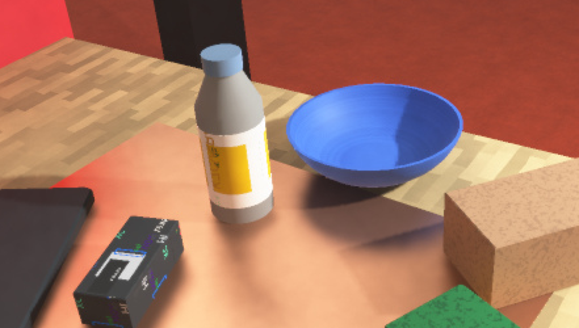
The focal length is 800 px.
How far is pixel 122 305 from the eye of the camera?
531mm

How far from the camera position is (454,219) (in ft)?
1.810

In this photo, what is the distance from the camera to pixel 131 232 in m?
0.591

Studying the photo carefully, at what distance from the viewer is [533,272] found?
0.523 meters

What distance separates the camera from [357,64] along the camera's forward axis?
2.375m

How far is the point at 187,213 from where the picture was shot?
658mm

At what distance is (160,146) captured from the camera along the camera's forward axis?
2.480 ft

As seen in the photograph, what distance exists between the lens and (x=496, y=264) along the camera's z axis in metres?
0.509
